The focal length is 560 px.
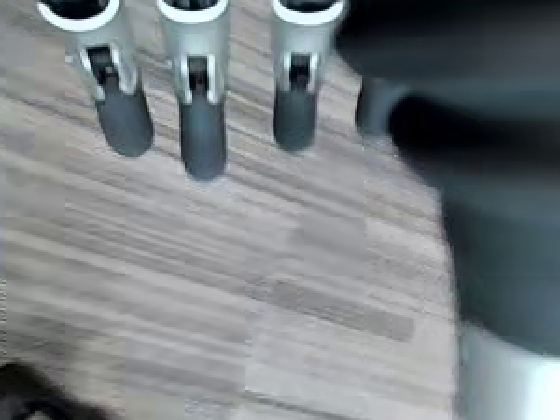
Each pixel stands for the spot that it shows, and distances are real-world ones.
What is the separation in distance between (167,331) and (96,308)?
7.7 centimetres

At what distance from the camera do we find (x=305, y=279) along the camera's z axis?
646 millimetres

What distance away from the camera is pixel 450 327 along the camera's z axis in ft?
2.34

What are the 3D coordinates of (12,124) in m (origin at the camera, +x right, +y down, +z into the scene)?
(-0.252, -0.081, 0.539)

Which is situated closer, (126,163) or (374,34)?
(374,34)

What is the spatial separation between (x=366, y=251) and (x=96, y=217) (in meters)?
0.31

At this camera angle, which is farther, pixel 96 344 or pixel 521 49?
pixel 96 344

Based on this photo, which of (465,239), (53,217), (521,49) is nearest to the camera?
(521,49)

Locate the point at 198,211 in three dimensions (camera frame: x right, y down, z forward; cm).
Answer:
(-8.6, 0.1, 60.3)

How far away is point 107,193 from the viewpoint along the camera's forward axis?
1.870 ft

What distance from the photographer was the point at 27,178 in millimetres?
545

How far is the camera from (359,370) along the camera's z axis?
67.2cm

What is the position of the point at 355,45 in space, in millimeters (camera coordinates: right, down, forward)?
(10, -22, 79)

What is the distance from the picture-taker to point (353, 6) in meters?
0.08

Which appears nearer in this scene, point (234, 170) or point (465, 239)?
point (465, 239)

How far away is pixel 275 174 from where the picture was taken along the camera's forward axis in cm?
63.2

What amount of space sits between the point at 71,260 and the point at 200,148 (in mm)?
417

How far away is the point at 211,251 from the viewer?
60.9cm

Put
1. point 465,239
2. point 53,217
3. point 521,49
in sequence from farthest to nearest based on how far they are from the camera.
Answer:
point 53,217 > point 465,239 > point 521,49

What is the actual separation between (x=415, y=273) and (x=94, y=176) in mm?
387

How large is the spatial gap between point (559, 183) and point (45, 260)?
551mm

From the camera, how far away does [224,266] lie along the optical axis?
61.4cm

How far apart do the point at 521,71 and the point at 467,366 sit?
0.218 ft
